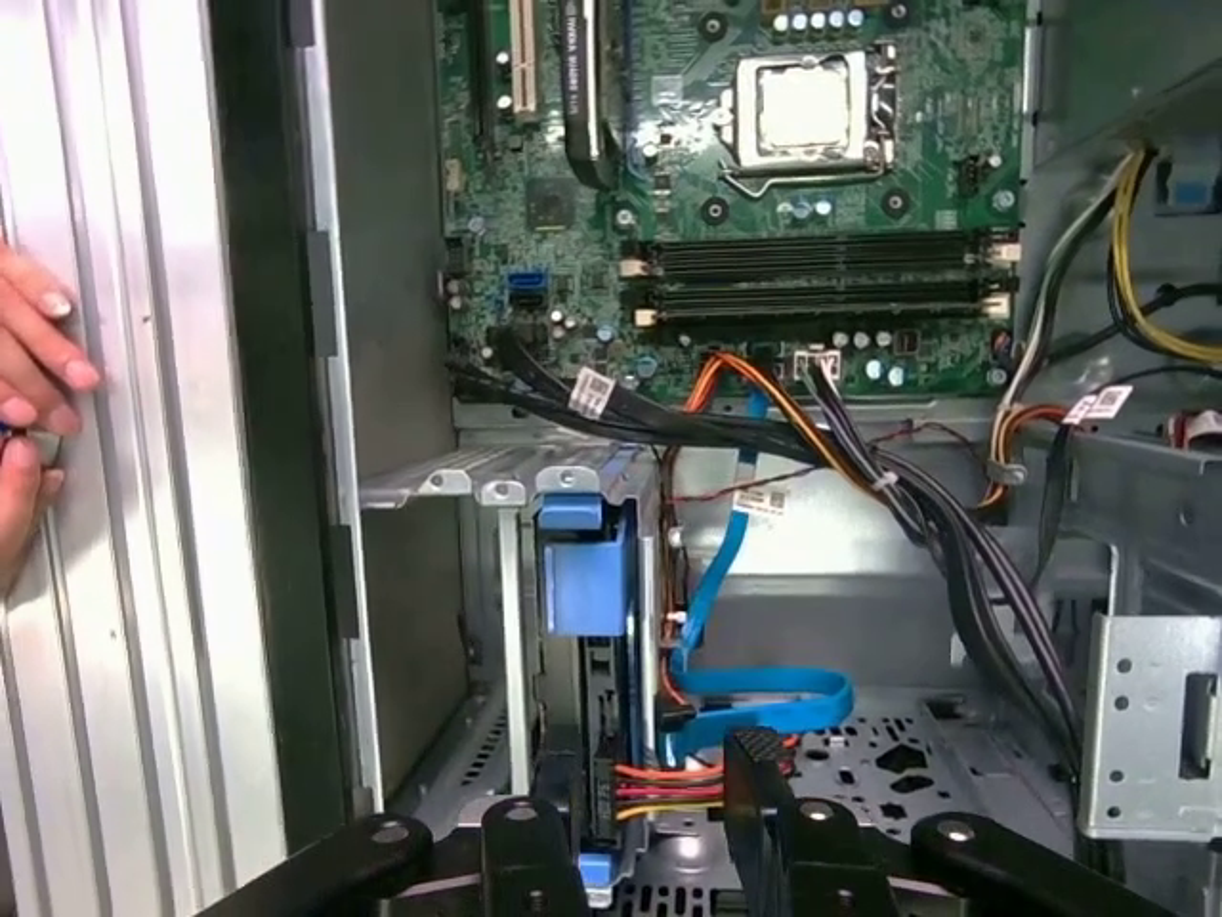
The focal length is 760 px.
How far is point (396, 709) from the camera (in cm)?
27.3
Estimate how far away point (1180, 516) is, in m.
0.211
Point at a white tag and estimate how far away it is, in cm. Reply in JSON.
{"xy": [592, 390], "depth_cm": 27.0}
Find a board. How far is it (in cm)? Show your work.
Pixel: (520, 214)
Edge pixels: (443, 201), (1020, 201)
Apparent span = 1020 - 443 = 577 px
Physical span ≈ 24.5 cm
Depth = focal length * physical span / apparent span = 760 * 24.5 / 577 = 32.3 cm
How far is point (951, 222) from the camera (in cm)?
31.5
